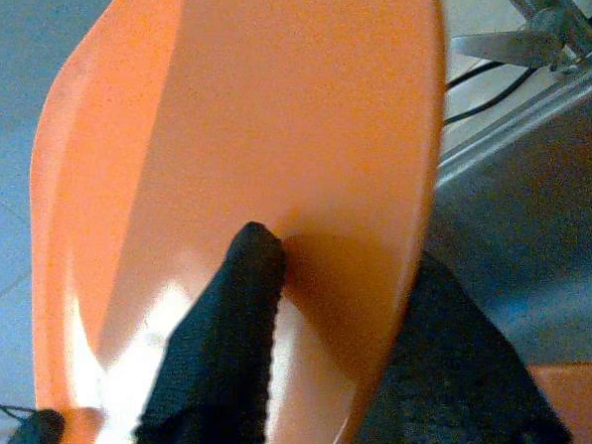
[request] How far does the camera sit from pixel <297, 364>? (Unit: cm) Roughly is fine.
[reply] 9 centimeters
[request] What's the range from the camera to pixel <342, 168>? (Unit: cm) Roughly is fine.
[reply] 9 centimeters
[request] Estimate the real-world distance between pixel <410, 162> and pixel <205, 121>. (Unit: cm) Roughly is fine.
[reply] 8 centimeters
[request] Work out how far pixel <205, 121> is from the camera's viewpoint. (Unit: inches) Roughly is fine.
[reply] 5 inches
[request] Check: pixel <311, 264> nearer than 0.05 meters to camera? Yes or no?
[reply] no
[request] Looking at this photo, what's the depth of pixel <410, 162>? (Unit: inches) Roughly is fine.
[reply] 3 inches
